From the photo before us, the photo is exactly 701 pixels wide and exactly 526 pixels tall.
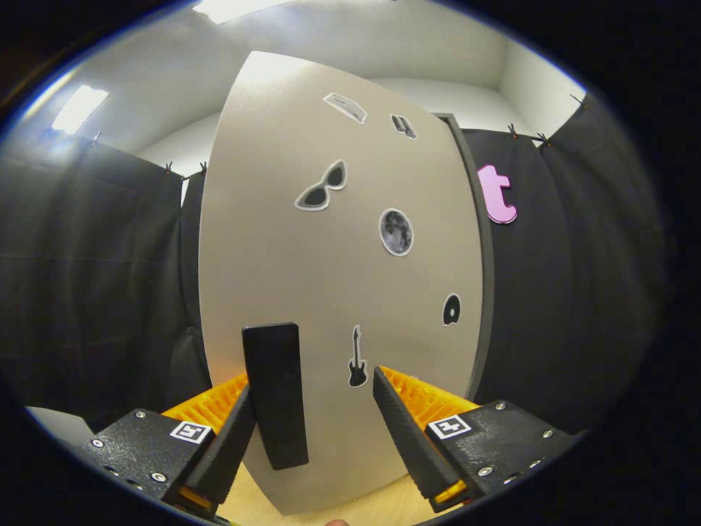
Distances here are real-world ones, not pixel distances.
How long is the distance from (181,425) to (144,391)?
41.40 inches

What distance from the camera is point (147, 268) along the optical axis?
0.755 meters

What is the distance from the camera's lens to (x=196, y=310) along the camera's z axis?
912mm

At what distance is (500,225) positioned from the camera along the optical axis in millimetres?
744

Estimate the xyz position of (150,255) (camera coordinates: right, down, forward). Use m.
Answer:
(-0.866, -0.051, 0.783)

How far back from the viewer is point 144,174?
0.738 metres

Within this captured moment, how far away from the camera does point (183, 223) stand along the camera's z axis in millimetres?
992

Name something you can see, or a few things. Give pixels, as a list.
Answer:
- shoe cabinet door [312,263]

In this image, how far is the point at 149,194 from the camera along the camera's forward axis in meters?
0.785

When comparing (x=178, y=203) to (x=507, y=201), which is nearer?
(x=507, y=201)

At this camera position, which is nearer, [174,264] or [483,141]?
[483,141]

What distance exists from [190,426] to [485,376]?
0.953 m

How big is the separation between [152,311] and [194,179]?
0.849 m

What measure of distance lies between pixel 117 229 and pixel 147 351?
0.596 m

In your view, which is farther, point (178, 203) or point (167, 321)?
point (178, 203)

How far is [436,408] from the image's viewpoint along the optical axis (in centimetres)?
8.8

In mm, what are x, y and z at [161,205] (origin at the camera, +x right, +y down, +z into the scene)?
(-908, -342, 875)

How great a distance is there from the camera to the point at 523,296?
27.36 inches
